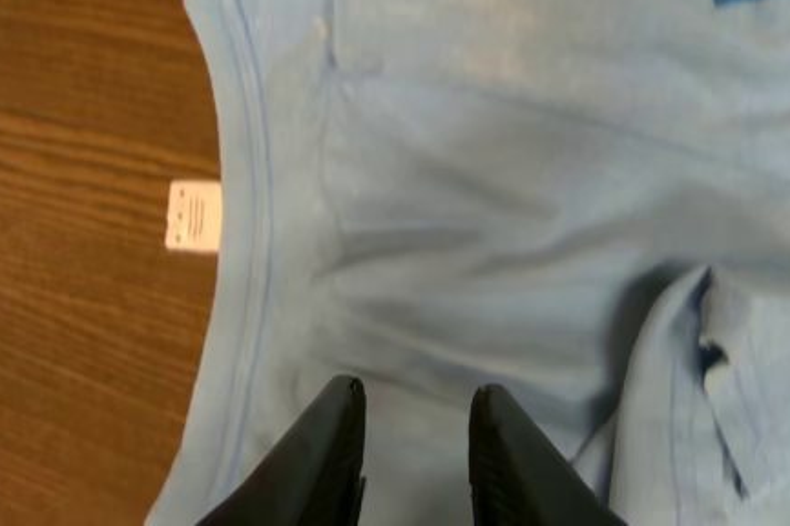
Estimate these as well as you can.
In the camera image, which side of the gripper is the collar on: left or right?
Left
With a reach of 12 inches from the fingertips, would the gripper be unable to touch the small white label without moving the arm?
Nope
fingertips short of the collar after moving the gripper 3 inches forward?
Yep
